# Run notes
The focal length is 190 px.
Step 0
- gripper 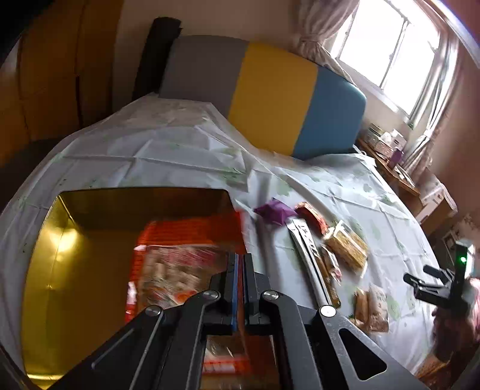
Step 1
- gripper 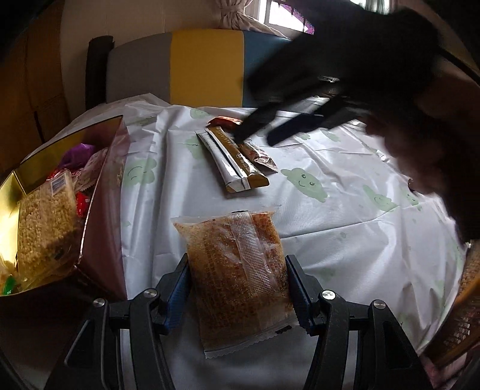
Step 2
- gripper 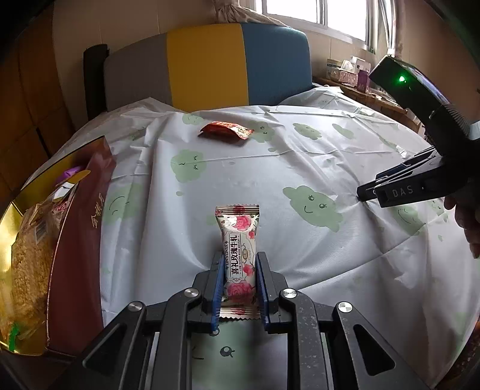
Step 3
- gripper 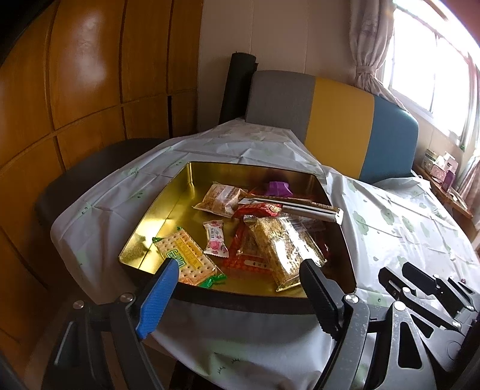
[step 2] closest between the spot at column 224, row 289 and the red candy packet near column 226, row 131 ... the spot at column 224, row 289
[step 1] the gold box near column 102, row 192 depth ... 102 mm
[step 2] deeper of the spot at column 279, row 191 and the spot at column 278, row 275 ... the spot at column 279, row 191
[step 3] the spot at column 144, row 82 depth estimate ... 728 mm
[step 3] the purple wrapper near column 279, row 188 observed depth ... 331 mm
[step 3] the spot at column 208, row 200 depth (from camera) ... 316 mm
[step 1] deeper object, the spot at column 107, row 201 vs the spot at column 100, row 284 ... the spot at column 107, row 201
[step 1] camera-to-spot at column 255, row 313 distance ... 87 mm
